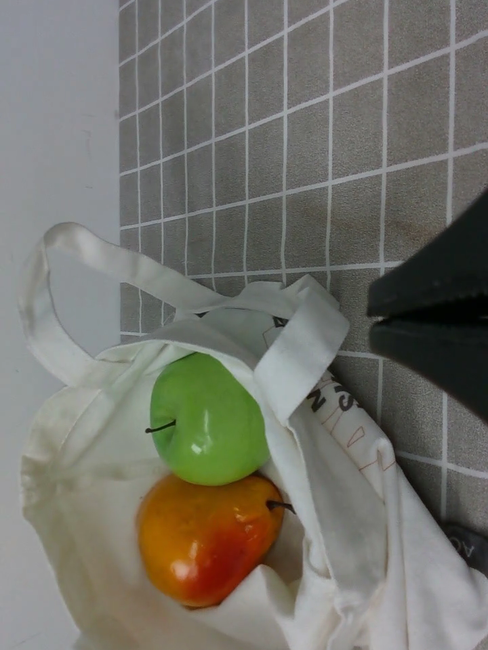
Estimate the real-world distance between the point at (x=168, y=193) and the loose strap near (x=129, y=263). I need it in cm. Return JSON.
{"result_cm": 10.5}
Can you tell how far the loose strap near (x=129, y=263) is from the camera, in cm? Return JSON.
{"result_cm": 42.6}
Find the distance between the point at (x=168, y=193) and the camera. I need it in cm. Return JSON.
{"result_cm": 50.6}
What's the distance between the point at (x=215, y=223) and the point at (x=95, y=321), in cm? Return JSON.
{"result_cm": 18.5}
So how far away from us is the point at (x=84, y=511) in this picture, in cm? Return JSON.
{"result_cm": 38.0}
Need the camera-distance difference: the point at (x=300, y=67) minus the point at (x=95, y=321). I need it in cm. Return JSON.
{"result_cm": -20.2}
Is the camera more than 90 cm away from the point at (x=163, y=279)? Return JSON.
{"result": false}
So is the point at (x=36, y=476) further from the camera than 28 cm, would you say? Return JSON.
{"result": true}
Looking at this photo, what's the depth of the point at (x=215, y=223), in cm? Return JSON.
{"result_cm": 45.1}
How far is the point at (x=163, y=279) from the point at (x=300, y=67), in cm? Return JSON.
{"result_cm": 16.6}
